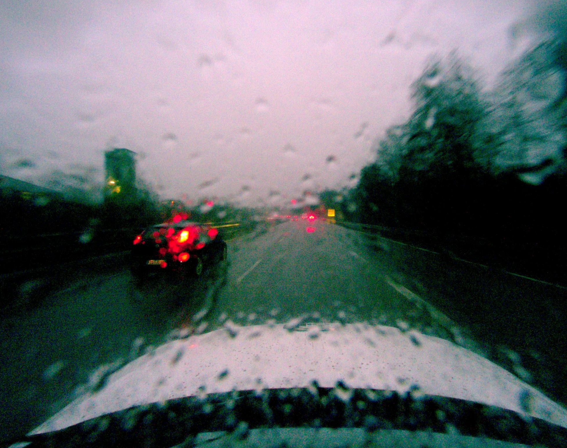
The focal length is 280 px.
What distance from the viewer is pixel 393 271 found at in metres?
7.91

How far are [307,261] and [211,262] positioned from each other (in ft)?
10.8

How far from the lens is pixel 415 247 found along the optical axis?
13.9 metres

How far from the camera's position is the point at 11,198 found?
24437 mm

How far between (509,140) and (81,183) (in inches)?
1332

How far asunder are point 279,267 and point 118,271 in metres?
4.44

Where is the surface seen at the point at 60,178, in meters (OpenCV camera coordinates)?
(-19.53, -3.96, 26.31)

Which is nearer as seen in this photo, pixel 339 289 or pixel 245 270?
pixel 339 289

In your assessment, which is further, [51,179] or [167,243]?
[51,179]

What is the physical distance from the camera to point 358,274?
747cm

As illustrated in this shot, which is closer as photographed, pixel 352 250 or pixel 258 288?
pixel 258 288

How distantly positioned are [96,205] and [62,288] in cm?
2721

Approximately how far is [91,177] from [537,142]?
3594 centimetres

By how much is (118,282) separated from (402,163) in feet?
74.2

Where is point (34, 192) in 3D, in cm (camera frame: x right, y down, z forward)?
(-2140, -273, 2602)

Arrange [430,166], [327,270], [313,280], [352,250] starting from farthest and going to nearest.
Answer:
[430,166] > [352,250] > [327,270] > [313,280]

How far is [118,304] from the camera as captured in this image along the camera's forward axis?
18.0ft

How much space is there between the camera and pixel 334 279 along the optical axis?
6.96 metres

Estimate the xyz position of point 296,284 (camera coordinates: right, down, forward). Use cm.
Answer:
(33, 136, 655)

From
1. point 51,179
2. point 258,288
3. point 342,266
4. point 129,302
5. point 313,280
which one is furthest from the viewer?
point 51,179

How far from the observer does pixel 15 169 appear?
22.5 meters

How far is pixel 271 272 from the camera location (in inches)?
315

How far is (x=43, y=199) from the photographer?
2877 centimetres
